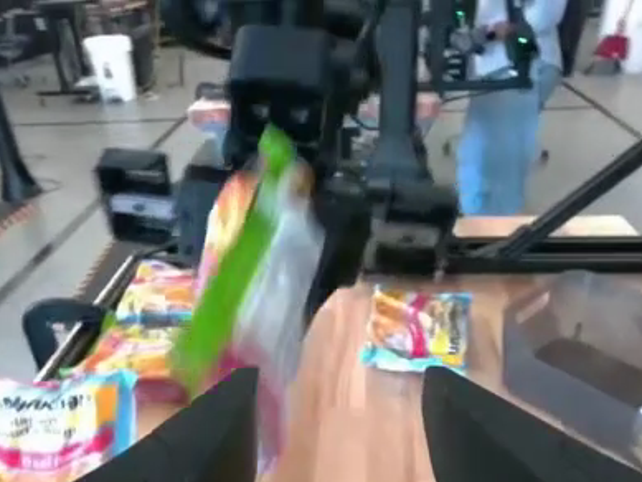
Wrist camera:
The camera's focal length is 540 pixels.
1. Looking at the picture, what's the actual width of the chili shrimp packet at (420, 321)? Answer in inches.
4.1 in
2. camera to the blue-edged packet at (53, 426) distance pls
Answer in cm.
40.9 cm
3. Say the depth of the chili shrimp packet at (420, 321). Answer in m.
0.579 m
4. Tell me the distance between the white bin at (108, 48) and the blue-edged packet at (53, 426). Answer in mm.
5676 mm
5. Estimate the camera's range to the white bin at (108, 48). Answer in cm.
518.9 cm
